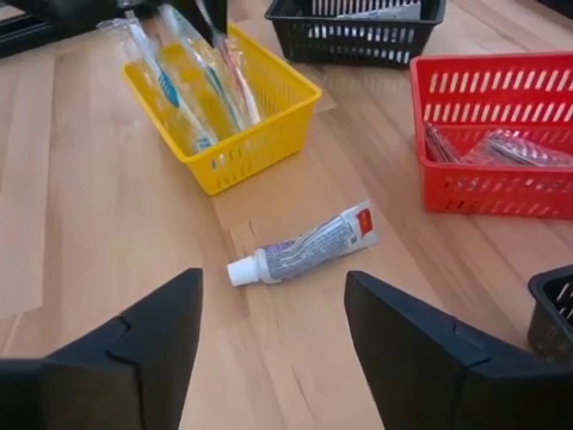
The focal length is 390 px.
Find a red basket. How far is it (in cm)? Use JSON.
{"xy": [552, 96], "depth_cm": 27.9}
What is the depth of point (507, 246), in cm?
24.5
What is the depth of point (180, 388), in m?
0.09
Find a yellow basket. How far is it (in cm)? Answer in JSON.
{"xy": [254, 148], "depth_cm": 28.5}
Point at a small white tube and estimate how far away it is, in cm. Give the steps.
Position in the image: (281, 260)
Endpoints: (232, 283), (372, 221)
Span in the image = √((372 − 232)² + (283 − 221)²) = 153 px
Real span ≈ 9.9 cm
Depth = focal length × real span ÷ span in the image = 390 × 9.9 ÷ 153 = 25.2 cm
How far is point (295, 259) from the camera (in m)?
0.24
